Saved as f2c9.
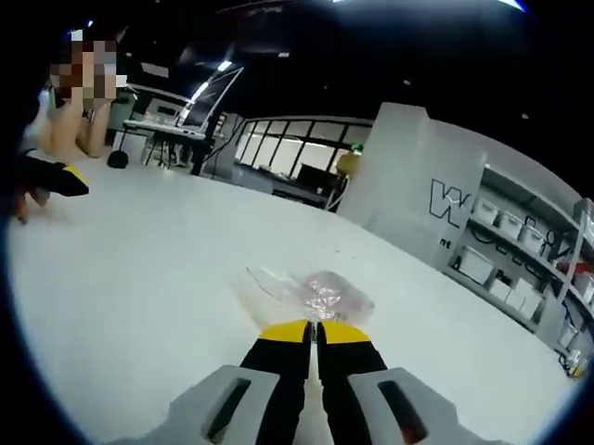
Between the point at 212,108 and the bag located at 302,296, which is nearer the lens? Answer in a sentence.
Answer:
When the bag located at 302,296 and the point at 212,108 are compared by distance to the camera, the closer is the bag located at 302,296.
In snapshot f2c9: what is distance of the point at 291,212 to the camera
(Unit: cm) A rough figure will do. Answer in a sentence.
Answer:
Measured from the camera, the point at 291,212 is 63 cm away.
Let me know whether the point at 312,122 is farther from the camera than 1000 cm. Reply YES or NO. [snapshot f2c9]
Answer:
NO.
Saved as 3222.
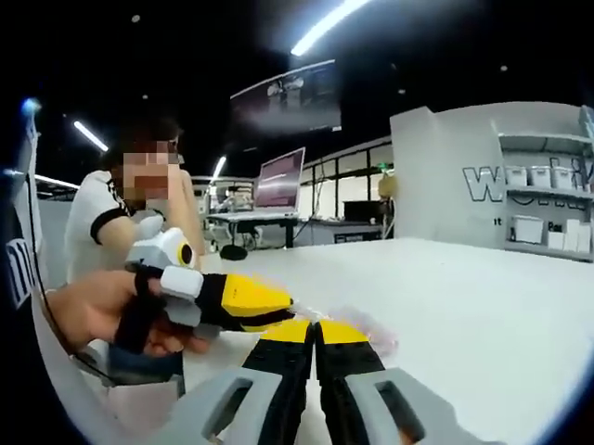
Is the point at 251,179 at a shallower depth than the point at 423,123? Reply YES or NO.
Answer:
NO.
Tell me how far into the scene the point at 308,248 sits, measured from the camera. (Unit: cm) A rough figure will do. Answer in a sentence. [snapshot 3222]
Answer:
From where the picture was taken, the point at 308,248 is about 76 cm away.
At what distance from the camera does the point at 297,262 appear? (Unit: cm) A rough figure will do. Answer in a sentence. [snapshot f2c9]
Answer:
Measured from the camera, the point at 297,262 is 27 cm away.
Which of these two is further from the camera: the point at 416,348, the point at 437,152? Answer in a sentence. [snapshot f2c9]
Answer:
Of the two, the point at 416,348 and the point at 437,152, the farther is the point at 437,152.
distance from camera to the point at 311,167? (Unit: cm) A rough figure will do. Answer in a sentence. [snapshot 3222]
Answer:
From the lens, the point at 311,167 is about 523 cm away.
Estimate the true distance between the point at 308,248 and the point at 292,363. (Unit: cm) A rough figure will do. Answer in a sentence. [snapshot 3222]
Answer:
Taking depth into account, the point at 308,248 and the point at 292,363 are 70 cm apart.
